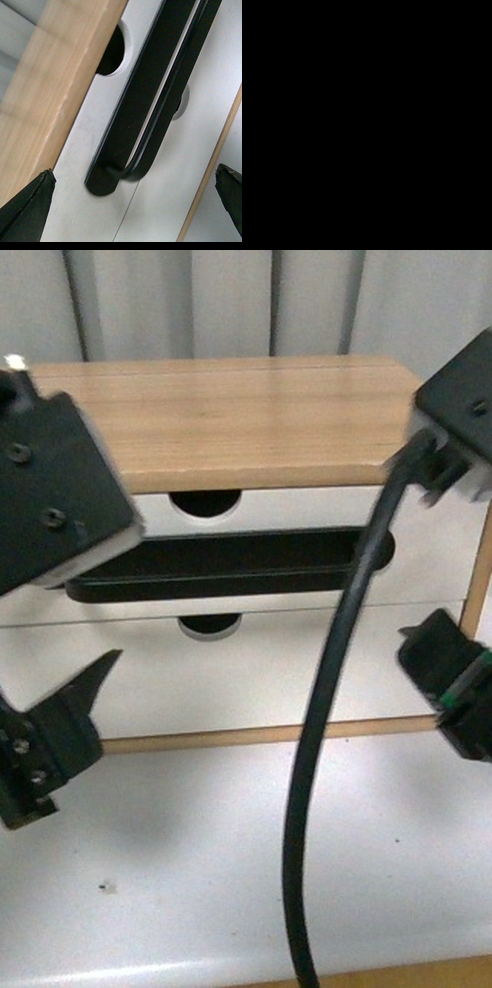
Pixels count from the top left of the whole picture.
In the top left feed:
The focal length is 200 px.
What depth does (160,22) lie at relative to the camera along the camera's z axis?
136 mm

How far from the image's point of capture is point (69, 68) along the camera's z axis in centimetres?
13.5

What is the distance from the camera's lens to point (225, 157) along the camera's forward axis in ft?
0.794

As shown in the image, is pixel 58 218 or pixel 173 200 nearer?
pixel 58 218

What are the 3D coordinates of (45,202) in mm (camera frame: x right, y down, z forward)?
(-34, 36, 88)

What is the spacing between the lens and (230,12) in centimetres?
20.5

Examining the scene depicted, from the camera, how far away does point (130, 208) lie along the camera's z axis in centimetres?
17.1

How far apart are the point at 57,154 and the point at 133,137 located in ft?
0.177

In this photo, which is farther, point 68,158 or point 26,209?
point 68,158

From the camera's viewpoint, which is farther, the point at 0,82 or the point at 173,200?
the point at 0,82

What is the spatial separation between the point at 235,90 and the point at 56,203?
0.747 ft

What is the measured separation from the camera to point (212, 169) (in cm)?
24.7

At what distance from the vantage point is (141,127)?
145mm

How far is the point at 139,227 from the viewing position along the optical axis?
18.4cm

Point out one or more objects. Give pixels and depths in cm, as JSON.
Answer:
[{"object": "handle", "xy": [151, 90], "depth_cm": 14.3}, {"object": "drawer", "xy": [96, 131], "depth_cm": 13.6}]

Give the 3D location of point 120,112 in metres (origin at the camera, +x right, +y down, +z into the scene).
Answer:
(0.000, -0.006, 0.138)

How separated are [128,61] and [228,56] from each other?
0.135 meters

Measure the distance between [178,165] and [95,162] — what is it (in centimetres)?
10.1
